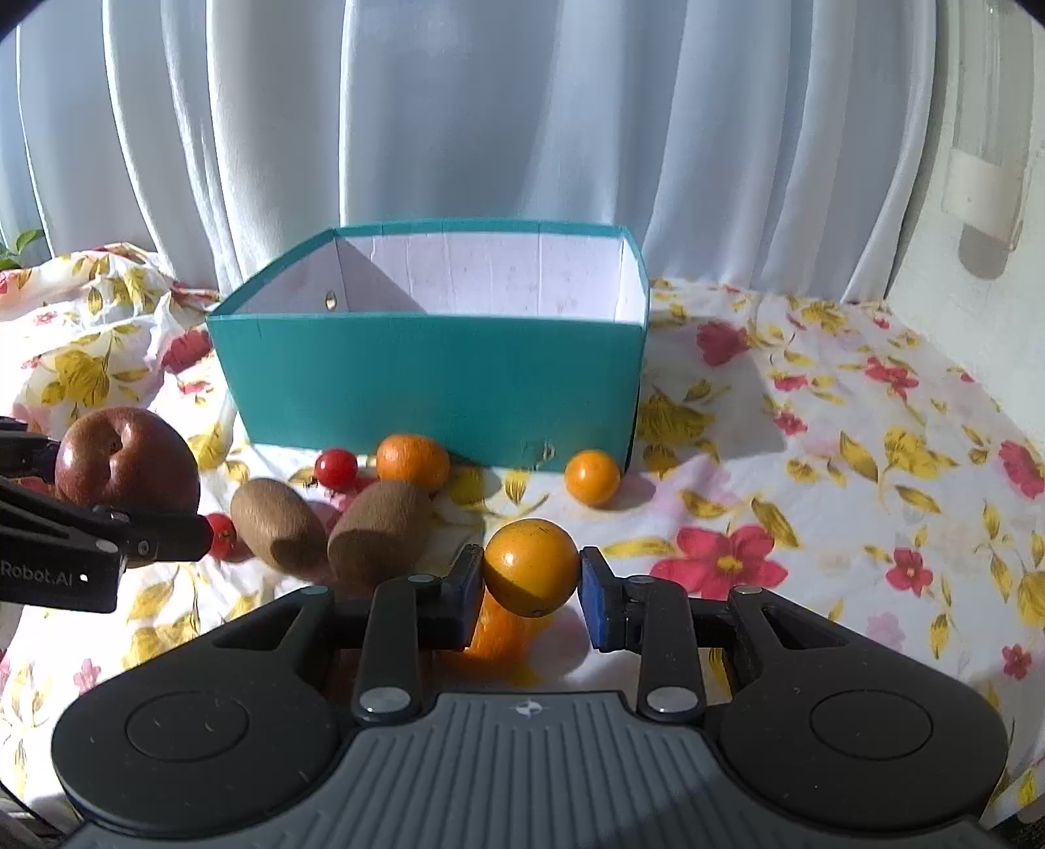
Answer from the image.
far object the small yellow-orange fruit located at <531, 567> vs the small orange fruit located at <592, 479>: The small orange fruit
the flowered cloth range from camera: 291 mm
the mandarin located at <413, 462> to the small orange fruit located at <592, 479> straight line: 102 mm
the teal box located at <432, 386> / the flowered cloth located at <817, 497> distance: 264 mm
